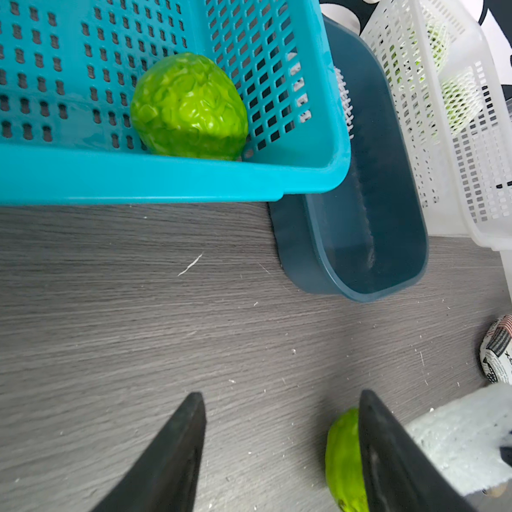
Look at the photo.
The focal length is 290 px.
Operator: In the gripper's frame, what's the up/down move from the current aim to the fruit at 187,111 in millimeters?
Robot: In the gripper's frame, the fruit at 187,111's up/down displacement from the approach line is 79 mm up.
Operator: How far forward is the white basket at 461,212, measured from the fingertips along where the gripper points in millimeters?
Robot: Measured along the approach axis, the fingertips are short of the white basket at 461,212 by 197 mm.
Operator: how far forward must the claw go to be level with the fruit at 187,111
I need it in millimeters.
Robot: In the pointing direction, the distance still to close between the jaws and the fruit at 187,111 is 116 mm.
Operator: How far left/right must the TCP travel to sit in line with the fruit at 187,111 in millimeters?
Robot: The side offset from the fingertips to the fruit at 187,111 works out to 50 mm left.
Operator: Does the white basket at 461,212 appear on the left or right relative to the tool tip?
Robot: The white basket at 461,212 lies to the gripper's right.
